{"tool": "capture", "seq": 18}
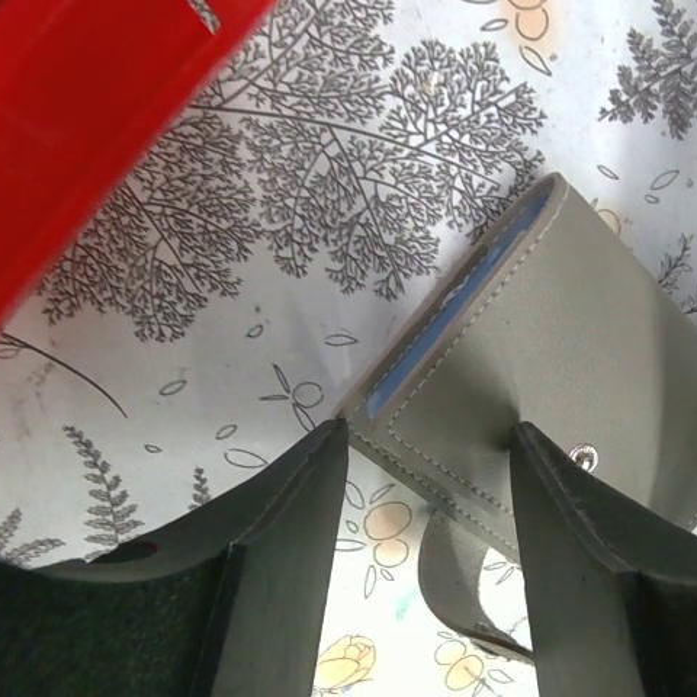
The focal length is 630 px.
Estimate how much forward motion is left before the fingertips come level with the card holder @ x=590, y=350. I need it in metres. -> 0.018 m.
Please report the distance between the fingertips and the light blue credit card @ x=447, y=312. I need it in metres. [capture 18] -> 0.029 m.
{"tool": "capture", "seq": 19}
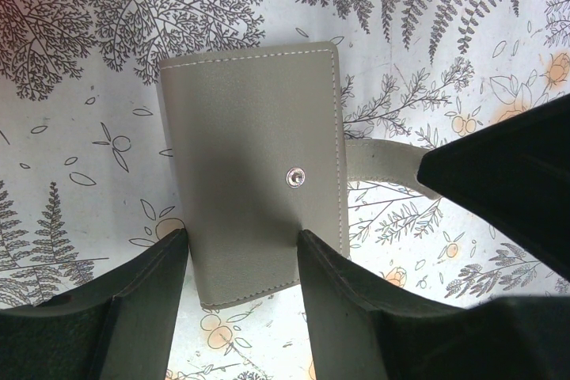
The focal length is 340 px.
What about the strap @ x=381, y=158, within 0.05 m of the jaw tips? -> No.
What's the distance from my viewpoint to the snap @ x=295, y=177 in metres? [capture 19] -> 0.144 m.
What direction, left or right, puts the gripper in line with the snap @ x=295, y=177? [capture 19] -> Right.
